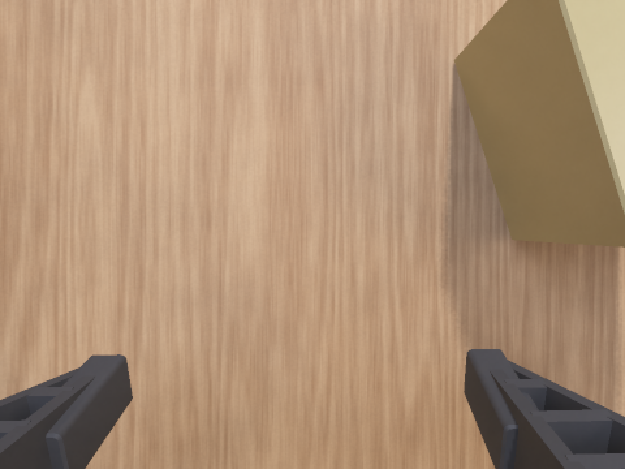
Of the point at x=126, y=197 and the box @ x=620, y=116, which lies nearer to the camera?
The box @ x=620, y=116
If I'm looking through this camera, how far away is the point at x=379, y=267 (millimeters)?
163mm
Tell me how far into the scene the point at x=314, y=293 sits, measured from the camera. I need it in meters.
0.163m
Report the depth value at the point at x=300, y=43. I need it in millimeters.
162mm
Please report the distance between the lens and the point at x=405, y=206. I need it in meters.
0.163m
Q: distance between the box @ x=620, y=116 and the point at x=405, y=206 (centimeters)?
7.6cm
